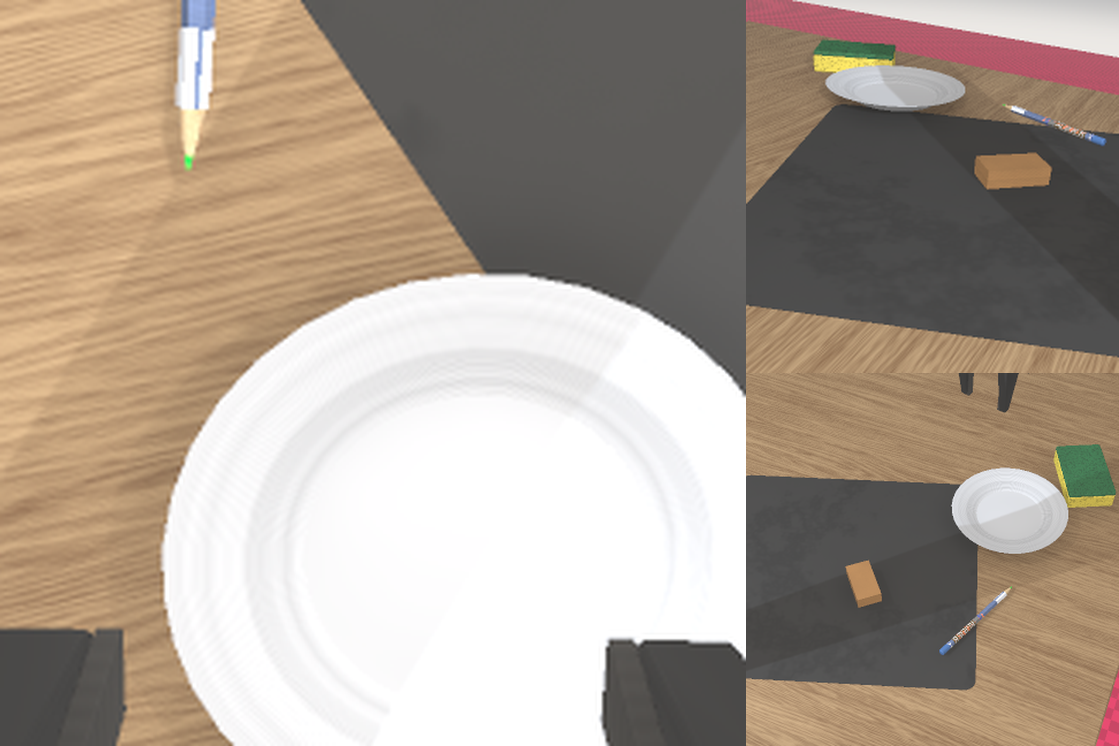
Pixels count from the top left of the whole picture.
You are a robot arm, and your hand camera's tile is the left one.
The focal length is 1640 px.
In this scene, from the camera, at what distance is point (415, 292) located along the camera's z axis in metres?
0.409

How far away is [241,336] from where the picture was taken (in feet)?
1.414

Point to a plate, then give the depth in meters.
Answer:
[467, 549], 0.446 meters

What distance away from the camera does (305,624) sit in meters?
0.453

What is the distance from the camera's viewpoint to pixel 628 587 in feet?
1.475

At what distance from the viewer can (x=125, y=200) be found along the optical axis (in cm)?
41.9
